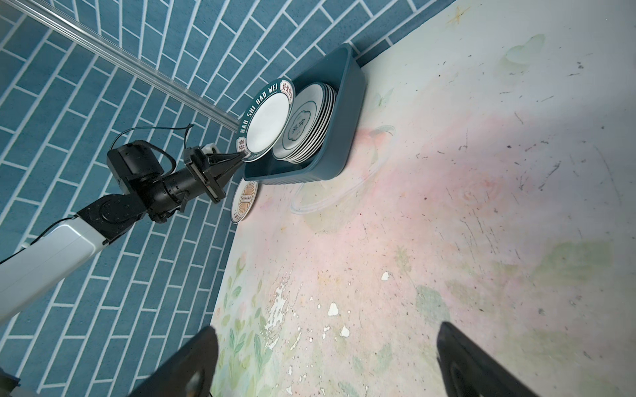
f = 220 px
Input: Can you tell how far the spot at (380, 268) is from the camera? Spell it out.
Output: thirty centimetres
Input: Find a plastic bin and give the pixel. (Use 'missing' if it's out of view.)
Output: (349, 113)
